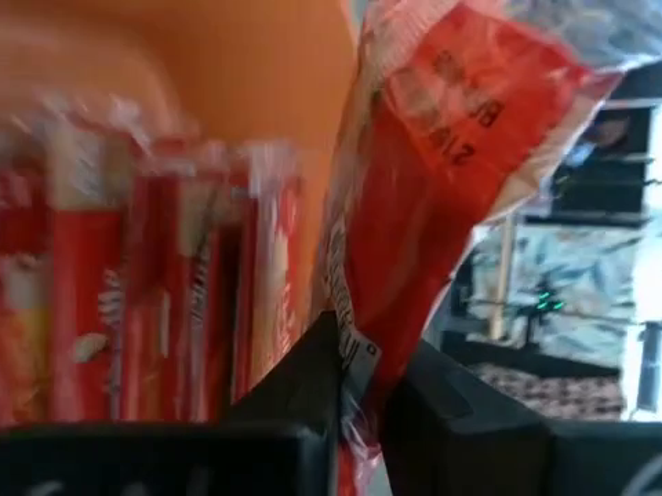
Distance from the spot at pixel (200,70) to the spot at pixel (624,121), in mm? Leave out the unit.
3333

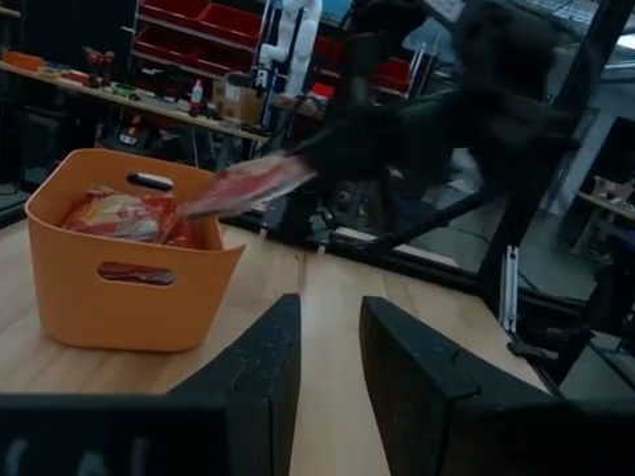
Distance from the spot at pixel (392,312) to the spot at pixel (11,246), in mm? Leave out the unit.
546

